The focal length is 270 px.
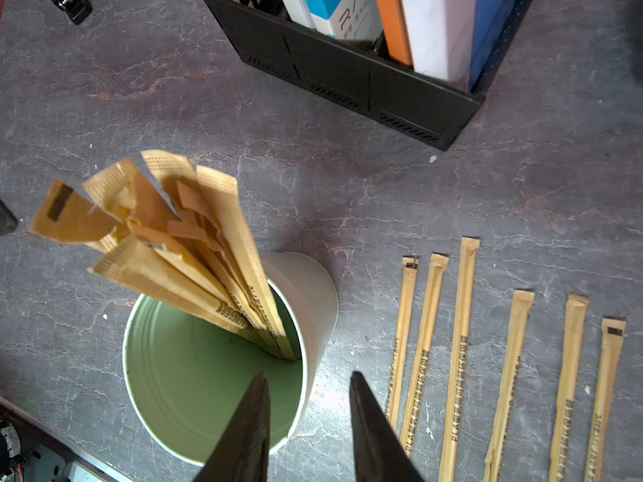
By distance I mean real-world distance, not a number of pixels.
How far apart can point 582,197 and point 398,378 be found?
0.756 ft

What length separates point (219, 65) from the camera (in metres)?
0.322

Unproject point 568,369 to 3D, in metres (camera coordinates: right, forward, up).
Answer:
(0.218, 0.250, -0.106)

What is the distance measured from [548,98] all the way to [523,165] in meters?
0.064

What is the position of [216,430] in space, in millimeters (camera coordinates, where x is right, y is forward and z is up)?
(-64, 164, -108)

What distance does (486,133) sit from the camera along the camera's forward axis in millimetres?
272

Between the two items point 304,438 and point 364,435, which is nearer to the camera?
point 364,435

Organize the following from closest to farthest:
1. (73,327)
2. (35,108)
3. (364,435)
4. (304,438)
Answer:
(364,435)
(304,438)
(73,327)
(35,108)

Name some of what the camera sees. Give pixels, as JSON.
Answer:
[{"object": "storage container", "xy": [318, 291]}, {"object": "straws", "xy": [181, 250]}]

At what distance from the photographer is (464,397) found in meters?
0.264

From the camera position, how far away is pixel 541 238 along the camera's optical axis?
260 millimetres

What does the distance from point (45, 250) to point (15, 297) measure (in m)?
0.077

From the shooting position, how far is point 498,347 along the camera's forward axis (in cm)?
26.2

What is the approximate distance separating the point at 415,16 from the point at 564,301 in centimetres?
25.8

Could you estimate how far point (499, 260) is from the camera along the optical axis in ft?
0.869

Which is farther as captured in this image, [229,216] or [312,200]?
[312,200]

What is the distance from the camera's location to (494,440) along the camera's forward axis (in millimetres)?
258

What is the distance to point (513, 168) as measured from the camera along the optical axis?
26.6cm
